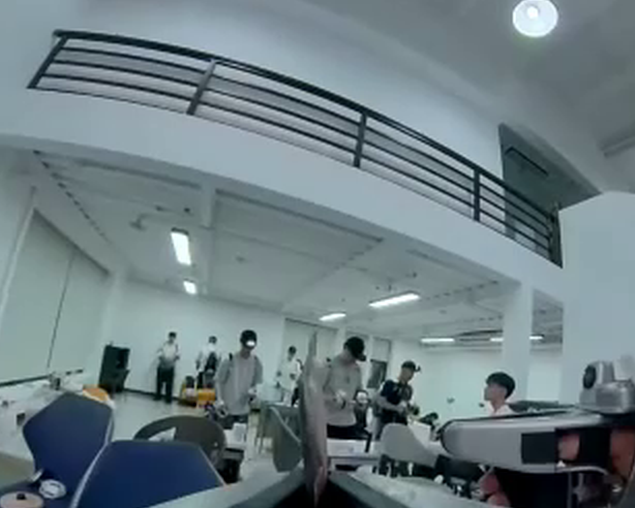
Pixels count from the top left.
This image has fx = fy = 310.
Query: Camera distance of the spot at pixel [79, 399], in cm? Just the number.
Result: 110.5
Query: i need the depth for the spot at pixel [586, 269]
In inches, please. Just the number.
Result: 153.6
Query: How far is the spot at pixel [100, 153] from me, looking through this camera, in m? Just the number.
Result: 2.448
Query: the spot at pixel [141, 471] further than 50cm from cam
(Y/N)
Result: Y
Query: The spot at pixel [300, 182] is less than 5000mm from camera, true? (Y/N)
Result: Y
